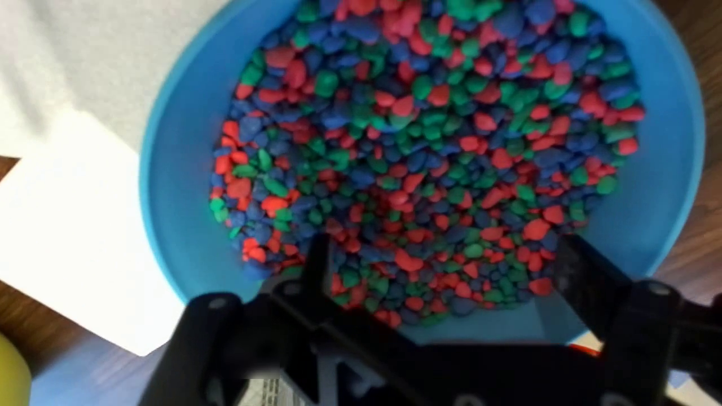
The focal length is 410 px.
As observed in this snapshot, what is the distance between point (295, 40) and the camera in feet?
0.380

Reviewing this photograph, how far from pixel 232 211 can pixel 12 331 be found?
7.94 inches

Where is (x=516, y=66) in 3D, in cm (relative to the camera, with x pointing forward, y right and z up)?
(12.3, 4.5, 4.1)

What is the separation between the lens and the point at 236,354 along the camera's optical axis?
0.352 feet

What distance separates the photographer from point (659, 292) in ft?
0.372

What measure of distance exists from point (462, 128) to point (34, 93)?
17.1 centimetres

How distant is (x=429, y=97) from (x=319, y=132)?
0.041 meters

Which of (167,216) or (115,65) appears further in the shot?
(115,65)

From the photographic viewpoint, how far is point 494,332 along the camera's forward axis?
0.187 metres

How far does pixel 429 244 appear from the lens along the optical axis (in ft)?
0.581

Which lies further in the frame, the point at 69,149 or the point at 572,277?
the point at 69,149

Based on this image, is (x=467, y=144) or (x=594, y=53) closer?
(x=594, y=53)

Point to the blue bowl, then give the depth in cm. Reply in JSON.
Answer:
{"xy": [180, 141], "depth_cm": 12.3}

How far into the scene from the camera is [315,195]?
16.3cm

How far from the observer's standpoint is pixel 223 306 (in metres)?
0.105

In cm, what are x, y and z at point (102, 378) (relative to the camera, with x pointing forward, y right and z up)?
(28.3, -17.8, -11.9)

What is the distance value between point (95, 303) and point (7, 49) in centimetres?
14.3

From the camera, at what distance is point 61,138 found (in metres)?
0.180
